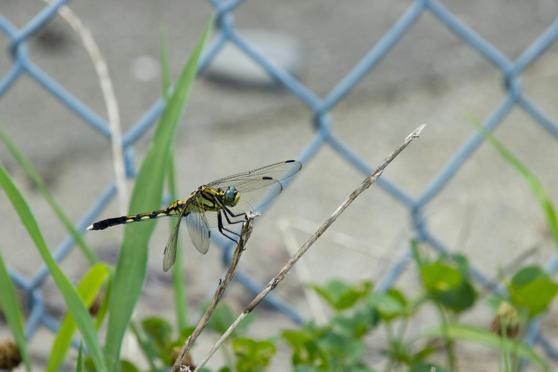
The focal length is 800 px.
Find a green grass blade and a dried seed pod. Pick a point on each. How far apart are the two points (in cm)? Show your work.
Green grass blade: at (174, 195), depth ≈ 25.3 cm
Dried seed pod: at (507, 319), depth ≈ 21.9 cm
Gap in the image plane ≈ 10.2 cm
Depth gap = 25.3 - 21.9 = 3.4 cm
Straight-line distance = sqrt(gap in the image plane^2 + depth gap^2) = sqrt(10.2^2 + 3.4^2) = 10.8 cm
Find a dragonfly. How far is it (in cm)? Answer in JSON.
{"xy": [216, 207], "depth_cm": 24.5}
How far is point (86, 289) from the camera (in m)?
0.228
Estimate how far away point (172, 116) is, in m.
0.229
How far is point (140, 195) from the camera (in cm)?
22.3
